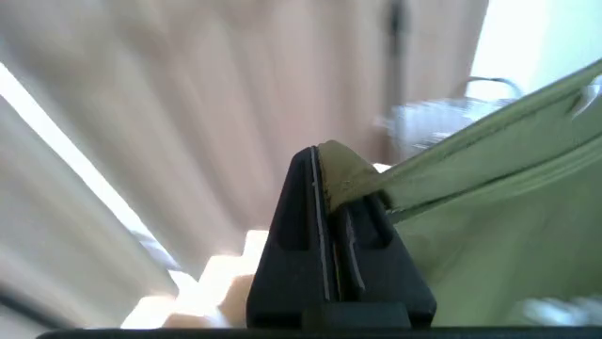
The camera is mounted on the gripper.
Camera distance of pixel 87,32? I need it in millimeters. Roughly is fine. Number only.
559
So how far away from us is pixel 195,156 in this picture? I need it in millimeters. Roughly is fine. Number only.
807
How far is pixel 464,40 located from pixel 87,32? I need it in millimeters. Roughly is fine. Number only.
1164
